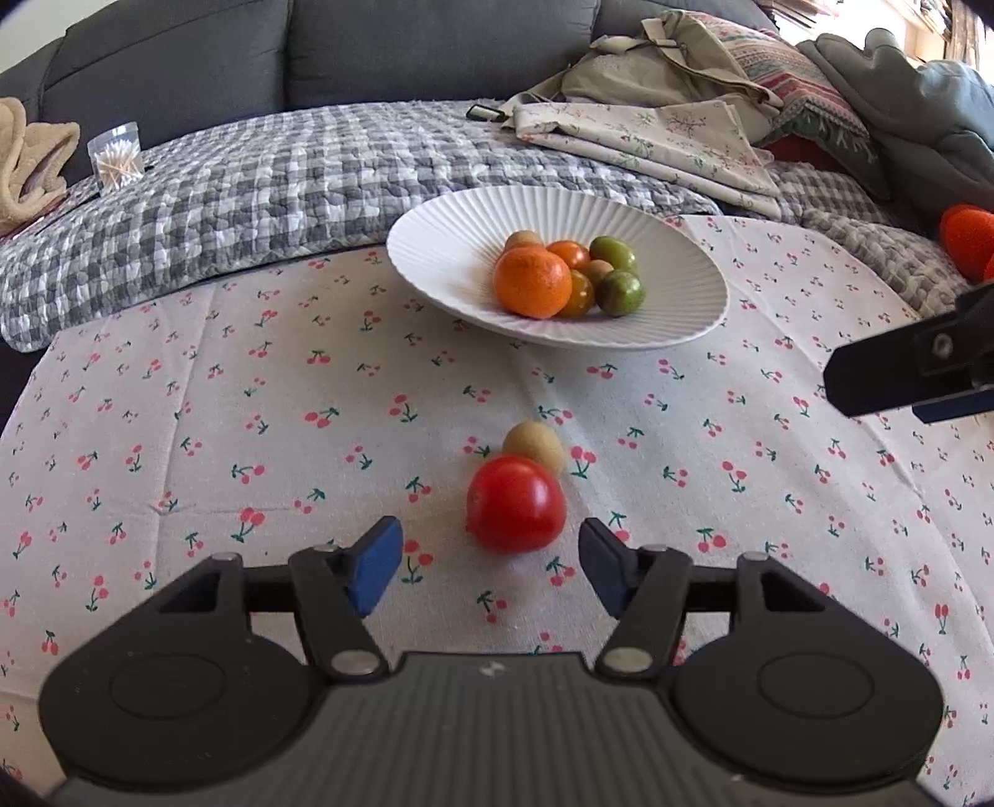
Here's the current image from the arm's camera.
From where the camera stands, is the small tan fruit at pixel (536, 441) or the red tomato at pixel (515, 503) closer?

the red tomato

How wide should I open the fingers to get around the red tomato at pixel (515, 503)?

around 3.6 centimetres

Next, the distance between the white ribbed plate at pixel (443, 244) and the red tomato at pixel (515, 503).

around 19.9 centimetres

